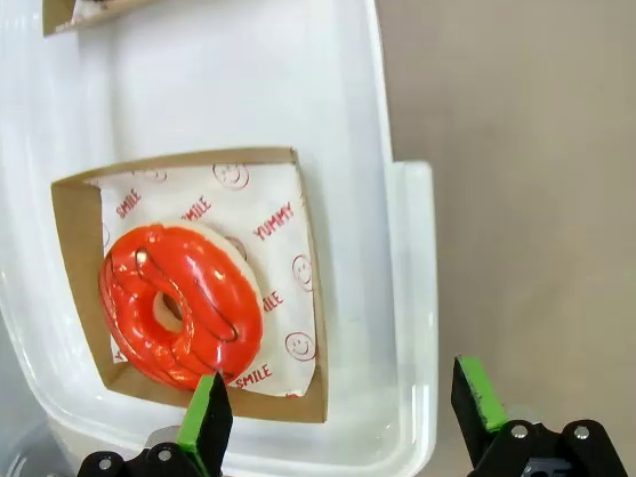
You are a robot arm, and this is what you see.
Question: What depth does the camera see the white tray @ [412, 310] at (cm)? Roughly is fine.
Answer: about 17 cm

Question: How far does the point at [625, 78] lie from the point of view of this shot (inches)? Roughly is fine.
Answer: about 6 in

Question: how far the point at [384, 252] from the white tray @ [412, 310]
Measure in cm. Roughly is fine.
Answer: about 3 cm

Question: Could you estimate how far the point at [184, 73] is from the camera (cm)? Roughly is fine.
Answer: about 19 cm

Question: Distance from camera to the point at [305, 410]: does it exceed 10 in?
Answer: no

